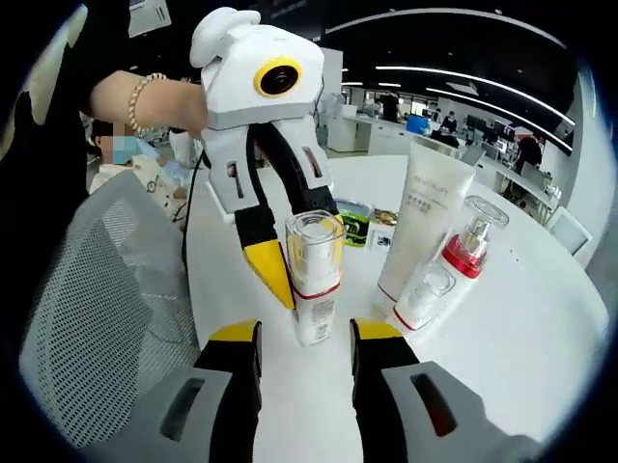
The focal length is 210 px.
- Suppose the white tube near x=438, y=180 got nudged directly toward the bottle near x=314, y=233. Would it move to the left or right in the image?
- left
- If the camera had to dodge the white tube, which way should it dodge, right or left?
- left
